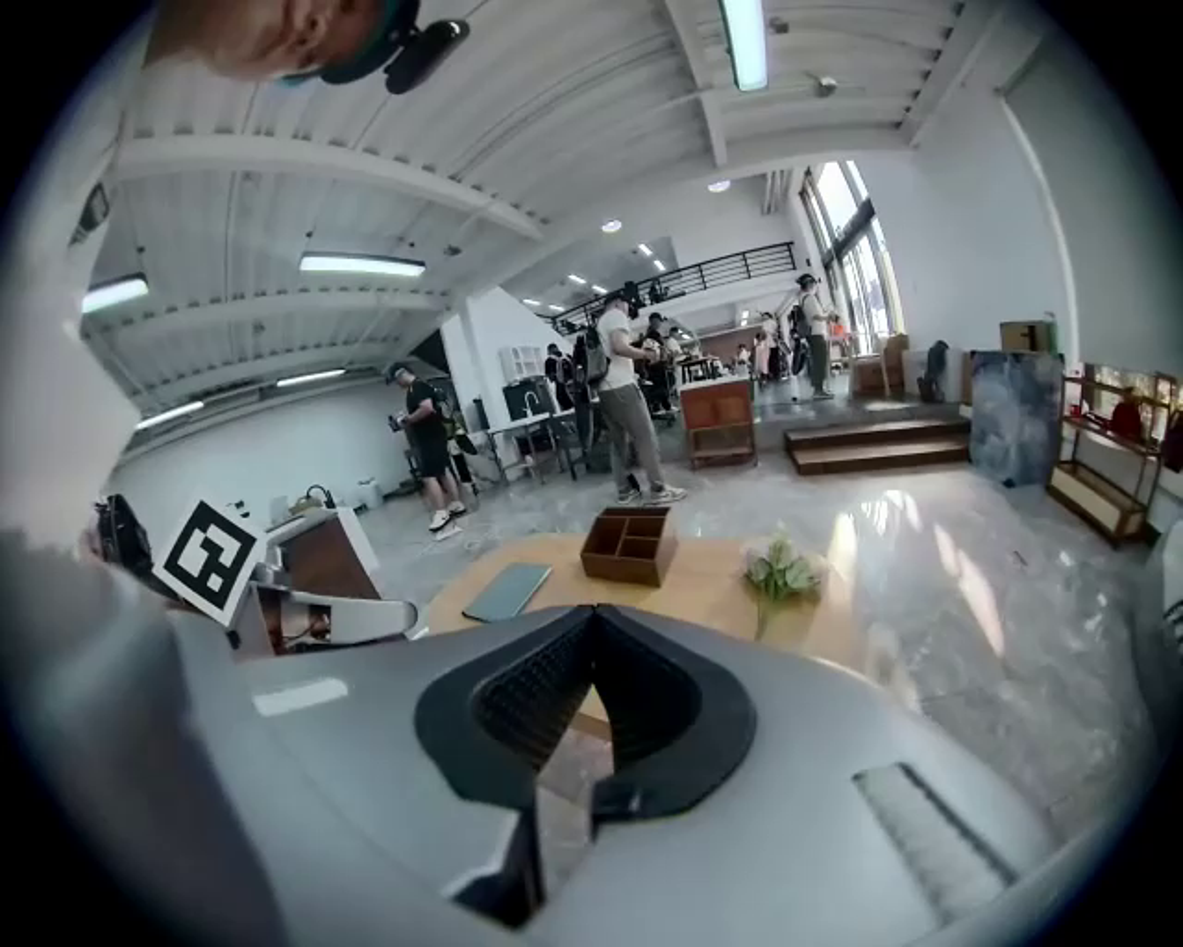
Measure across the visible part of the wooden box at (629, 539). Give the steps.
Actual span: about 16.5 cm
Endpoints: (624, 581), (633, 510)
Span in pixels = sqrt((633 - 624)^2 + (581 - 510)^2) = 72 px
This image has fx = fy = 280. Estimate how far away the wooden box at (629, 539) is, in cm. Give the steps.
Depth = focal length * actual span / span in pixels = 280 * 16.5 / 72 = 64.2 cm
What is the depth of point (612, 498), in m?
2.296
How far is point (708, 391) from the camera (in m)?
2.152
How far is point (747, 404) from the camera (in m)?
2.056
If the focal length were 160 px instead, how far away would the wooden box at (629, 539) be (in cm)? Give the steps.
Depth = focal length * actual span / span in pixels = 160 * 16.5 / 72 = 36.7 cm
